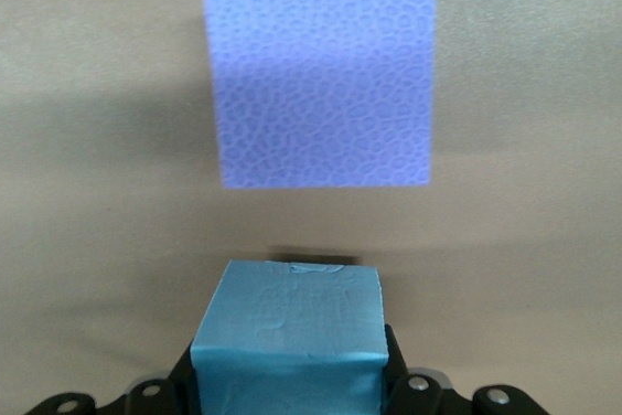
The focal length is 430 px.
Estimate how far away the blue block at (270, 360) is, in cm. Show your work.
Actual size ≈ 5.5 cm
Opposite edges: (192, 360), (386, 360)
Size in pixels = 386 − 192 = 194 px
Depth = focal length × actual size / size in pixels = 430 × 5.5 / 194 = 12.2 cm
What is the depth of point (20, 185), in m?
0.186
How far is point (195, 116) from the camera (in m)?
0.173
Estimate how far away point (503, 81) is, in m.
0.166
